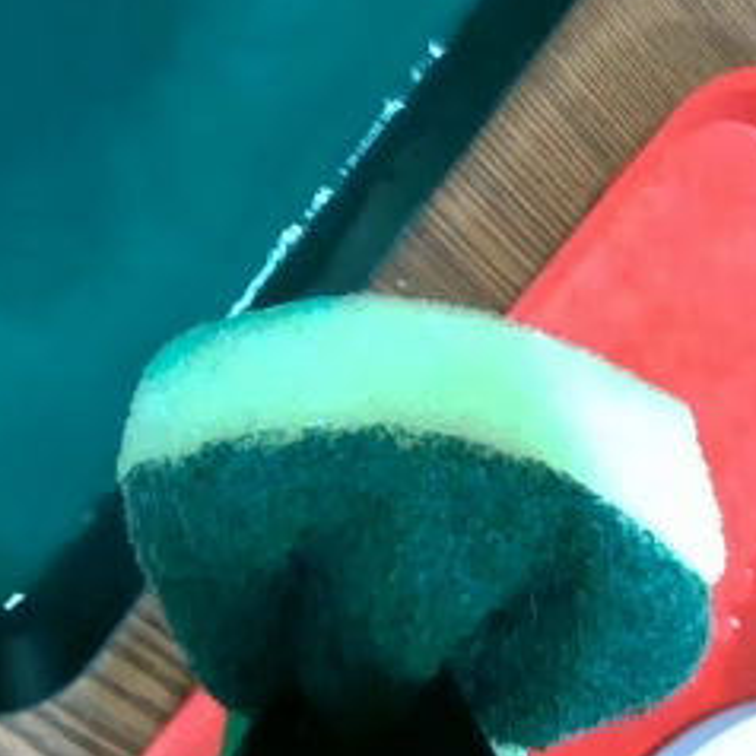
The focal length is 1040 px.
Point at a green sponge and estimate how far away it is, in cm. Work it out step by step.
Pixel: (420, 497)
Edge pixels: (121, 480), (723, 556)
Apparent size = √((723 − 121)² + (556 − 480)²) = 607 px
Actual size ≈ 4.8 cm
Distance = focal length × actual size ÷ apparent size = 1040 × 4.8 ÷ 607 = 8.2 cm
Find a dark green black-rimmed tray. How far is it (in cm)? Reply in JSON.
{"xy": [46, 84], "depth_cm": 22.3}
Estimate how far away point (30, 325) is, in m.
0.229
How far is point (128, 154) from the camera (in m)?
0.232
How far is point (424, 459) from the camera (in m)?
0.074
